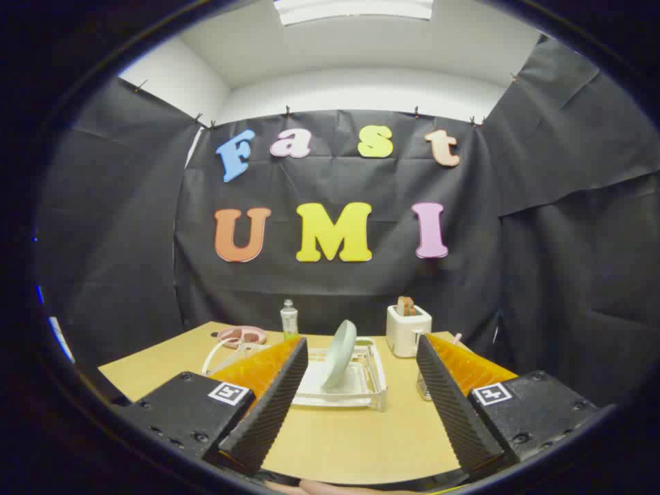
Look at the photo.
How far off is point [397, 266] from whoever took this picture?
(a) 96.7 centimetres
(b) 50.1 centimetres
(a) 96.7 centimetres
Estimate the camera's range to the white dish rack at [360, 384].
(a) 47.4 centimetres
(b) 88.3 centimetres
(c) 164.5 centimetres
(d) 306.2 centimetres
(a) 47.4 centimetres
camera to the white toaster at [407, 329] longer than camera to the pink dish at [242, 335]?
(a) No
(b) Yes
(a) No
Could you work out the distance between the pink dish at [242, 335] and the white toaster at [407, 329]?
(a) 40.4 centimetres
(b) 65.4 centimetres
(b) 65.4 centimetres
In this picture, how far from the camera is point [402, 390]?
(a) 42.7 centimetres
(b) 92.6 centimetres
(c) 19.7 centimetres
(a) 42.7 centimetres
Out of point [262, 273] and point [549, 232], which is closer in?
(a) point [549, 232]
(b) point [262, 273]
(a) point [549, 232]
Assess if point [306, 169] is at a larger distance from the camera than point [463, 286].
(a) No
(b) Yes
(b) Yes
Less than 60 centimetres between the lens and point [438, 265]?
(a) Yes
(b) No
(b) No
